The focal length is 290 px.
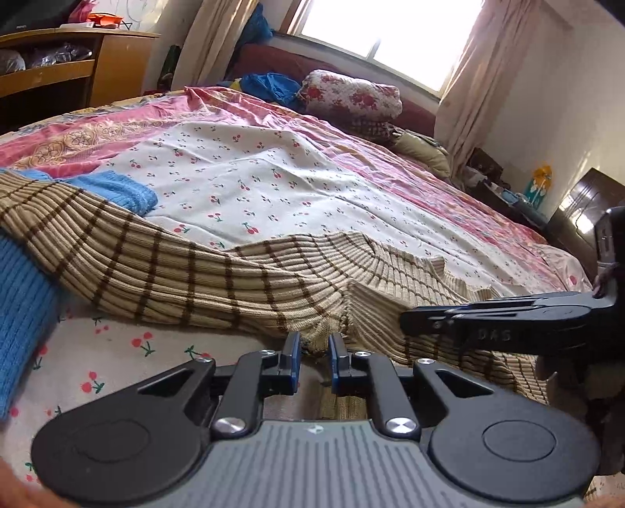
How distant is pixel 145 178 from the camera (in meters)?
0.30

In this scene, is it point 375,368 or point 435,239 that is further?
point 435,239

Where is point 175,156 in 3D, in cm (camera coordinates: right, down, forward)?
(-20.0, -16.5, 36.1)

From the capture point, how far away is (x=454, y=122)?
1792mm

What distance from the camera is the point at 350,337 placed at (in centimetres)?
18.5

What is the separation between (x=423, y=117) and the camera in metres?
1.83

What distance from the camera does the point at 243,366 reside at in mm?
90

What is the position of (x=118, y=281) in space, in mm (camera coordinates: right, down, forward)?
(-121, 6, 149)

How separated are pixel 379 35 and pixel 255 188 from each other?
2.35 metres

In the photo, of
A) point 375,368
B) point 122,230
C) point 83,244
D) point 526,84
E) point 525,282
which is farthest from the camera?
point 526,84

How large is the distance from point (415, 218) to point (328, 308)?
400 millimetres

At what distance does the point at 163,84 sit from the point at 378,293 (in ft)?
7.69

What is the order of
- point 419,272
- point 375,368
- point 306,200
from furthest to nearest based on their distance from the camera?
point 306,200 → point 419,272 → point 375,368

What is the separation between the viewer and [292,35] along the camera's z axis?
1.71 m

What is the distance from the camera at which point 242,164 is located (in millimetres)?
368

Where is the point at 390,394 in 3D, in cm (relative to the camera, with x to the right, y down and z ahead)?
(2.1, 3.4, 7.3)

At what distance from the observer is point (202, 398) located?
0.07 meters

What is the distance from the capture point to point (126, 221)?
6.58 inches

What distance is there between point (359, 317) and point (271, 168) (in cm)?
27.9

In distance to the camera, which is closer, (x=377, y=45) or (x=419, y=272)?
(x=419, y=272)

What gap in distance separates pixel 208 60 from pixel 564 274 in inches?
94.43

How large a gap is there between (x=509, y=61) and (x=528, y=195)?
1154 mm

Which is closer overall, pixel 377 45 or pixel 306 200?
pixel 306 200
